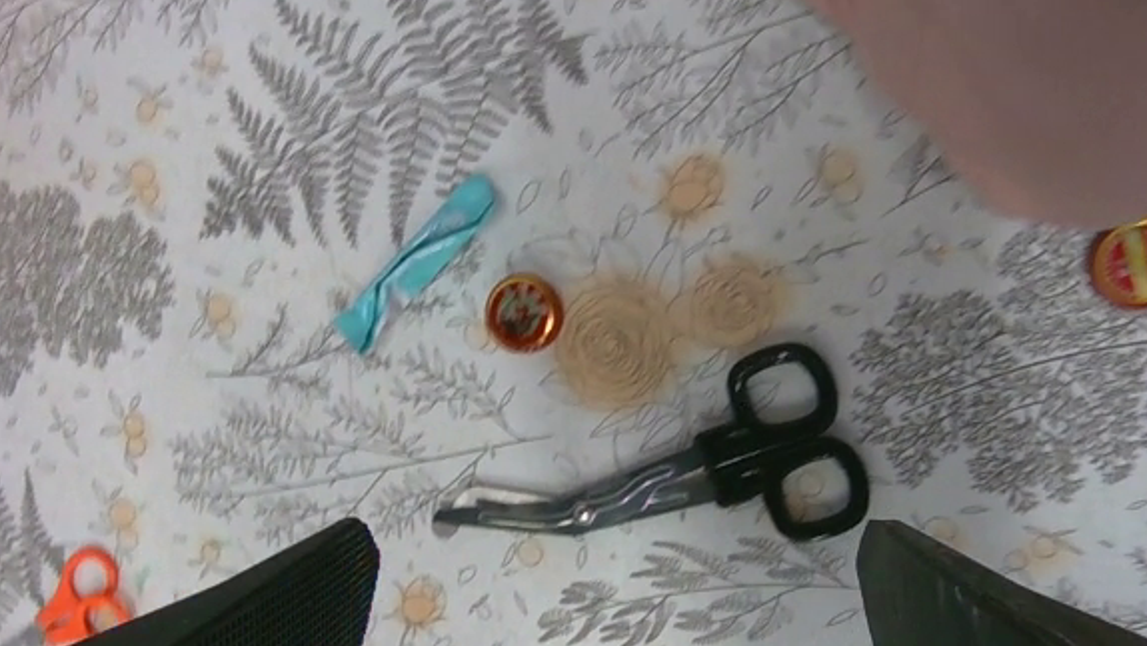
Question: What's the 3D distance the black scissors at column 734, row 467 to the small round tin at column 522, row 307, in cm?
Answer: Estimated: 8.7 cm.

Question: Set the gripper width for the small round tin at column 522, row 307: how wide is it, in cm?
Answer: 2.6 cm or so.

Question: Could you estimate how far the small round tin at column 522, row 307 is from the camera, in cm?
Answer: Roughly 28.5 cm from the viewpoint.

